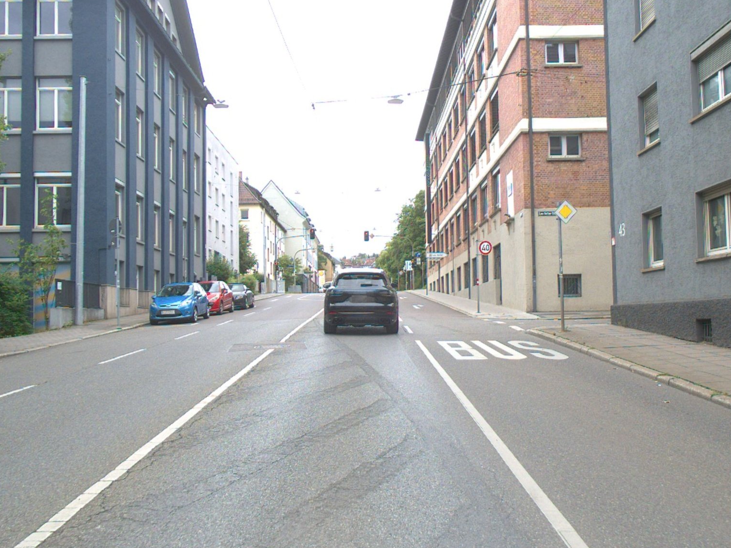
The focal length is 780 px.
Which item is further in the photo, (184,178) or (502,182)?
(184,178)

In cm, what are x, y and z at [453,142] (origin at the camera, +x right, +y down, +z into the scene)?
(639, -908, 5618)

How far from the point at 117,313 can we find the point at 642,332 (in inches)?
874

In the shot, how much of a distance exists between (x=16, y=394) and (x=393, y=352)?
6885 millimetres

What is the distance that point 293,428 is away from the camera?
785 cm

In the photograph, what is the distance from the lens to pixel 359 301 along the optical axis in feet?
63.6

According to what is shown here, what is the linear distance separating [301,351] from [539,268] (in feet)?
58.9

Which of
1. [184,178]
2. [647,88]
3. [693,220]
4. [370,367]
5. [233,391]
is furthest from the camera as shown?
[184,178]

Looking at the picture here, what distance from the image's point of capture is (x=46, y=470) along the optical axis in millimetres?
6370

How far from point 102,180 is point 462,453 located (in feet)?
90.7

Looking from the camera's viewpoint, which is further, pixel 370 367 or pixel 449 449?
pixel 370 367

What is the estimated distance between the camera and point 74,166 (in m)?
31.4

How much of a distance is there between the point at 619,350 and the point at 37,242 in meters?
24.9

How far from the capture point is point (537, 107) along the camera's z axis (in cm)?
3172

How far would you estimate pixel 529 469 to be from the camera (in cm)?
615

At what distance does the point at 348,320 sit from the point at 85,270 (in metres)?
16.0

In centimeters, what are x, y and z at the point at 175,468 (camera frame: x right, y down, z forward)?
(-152, 148, 626)

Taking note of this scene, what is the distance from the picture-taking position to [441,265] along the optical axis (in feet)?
219

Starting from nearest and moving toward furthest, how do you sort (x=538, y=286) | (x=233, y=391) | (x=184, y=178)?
(x=233, y=391)
(x=538, y=286)
(x=184, y=178)

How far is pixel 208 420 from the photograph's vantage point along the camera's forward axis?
840 cm

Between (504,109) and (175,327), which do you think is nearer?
(175,327)

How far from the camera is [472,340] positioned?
58.8 ft

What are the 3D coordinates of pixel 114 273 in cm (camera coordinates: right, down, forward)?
(-1028, -2, 3201)
